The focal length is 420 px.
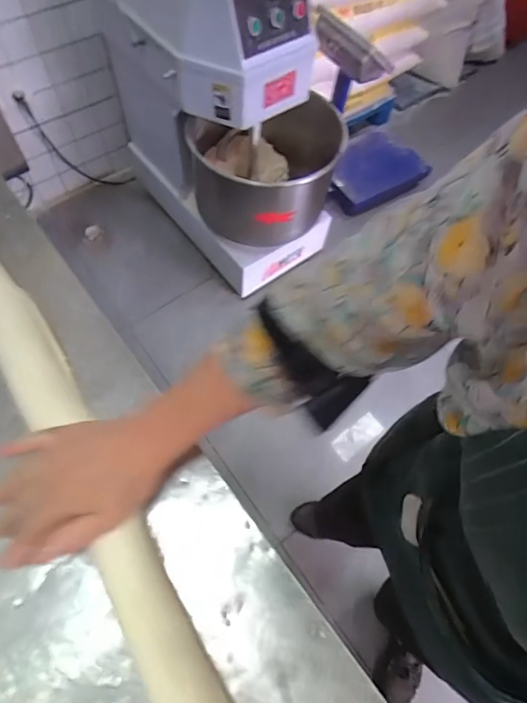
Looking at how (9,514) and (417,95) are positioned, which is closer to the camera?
(9,514)

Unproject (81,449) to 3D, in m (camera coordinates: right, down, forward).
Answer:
(-0.158, 0.085, 0.361)

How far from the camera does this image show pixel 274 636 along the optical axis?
37.8cm

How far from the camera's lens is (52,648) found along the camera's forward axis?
35.6 centimetres

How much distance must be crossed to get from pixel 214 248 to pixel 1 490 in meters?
1.144

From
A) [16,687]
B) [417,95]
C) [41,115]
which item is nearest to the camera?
[16,687]

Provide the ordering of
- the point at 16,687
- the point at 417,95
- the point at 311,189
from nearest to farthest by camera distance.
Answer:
the point at 16,687
the point at 311,189
the point at 417,95

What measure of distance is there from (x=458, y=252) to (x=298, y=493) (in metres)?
1.054

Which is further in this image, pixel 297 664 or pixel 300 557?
pixel 300 557

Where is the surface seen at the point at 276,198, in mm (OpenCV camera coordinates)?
(33, -402, 1073)

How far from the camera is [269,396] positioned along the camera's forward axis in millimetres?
340

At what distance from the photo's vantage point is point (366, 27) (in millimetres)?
1489

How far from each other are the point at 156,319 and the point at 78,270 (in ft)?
1.161

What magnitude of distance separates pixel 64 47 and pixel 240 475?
137.0cm

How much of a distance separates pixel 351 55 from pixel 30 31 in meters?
0.944

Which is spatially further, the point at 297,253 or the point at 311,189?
the point at 297,253

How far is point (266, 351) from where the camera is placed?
32.8 centimetres

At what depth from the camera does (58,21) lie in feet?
3.663

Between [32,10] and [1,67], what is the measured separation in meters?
0.198

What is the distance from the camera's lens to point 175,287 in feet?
5.177

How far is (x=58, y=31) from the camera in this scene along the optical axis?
114.4cm

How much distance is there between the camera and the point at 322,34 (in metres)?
1.188

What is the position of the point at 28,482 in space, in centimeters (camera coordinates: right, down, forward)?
(-20.9, 11.6, 36.7)
